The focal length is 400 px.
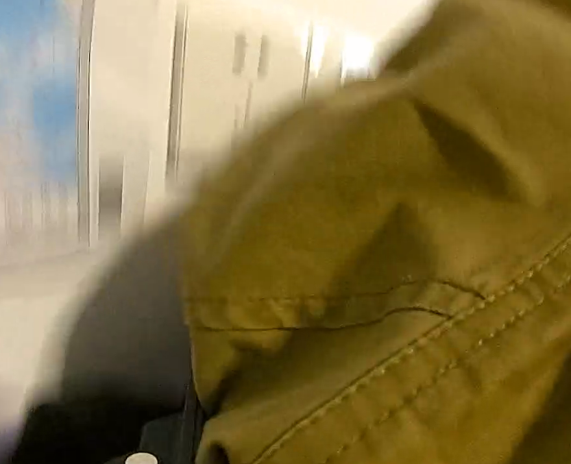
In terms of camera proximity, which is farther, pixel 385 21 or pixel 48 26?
pixel 385 21

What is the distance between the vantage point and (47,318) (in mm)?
174

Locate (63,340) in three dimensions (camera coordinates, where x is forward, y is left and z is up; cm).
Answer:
(18.0, 11.5, -5.6)

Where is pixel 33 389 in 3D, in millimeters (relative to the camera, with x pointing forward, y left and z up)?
(168, 131, -82)

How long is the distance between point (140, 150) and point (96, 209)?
0.038m

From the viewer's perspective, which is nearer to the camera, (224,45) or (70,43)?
(70,43)

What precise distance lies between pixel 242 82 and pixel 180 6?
0.059 m

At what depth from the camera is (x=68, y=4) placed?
0.480ft

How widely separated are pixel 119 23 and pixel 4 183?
0.096 m

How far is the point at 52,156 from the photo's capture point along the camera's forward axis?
0.164 meters

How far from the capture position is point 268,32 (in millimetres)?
227

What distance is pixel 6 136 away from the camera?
145mm

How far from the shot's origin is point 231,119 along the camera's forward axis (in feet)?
0.736

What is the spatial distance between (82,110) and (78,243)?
0.068m

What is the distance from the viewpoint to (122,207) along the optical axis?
0.193 metres

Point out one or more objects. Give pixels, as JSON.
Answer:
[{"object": "cloth", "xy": [437, 294]}]

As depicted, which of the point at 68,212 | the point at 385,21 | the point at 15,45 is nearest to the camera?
the point at 15,45

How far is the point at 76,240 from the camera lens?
181 mm
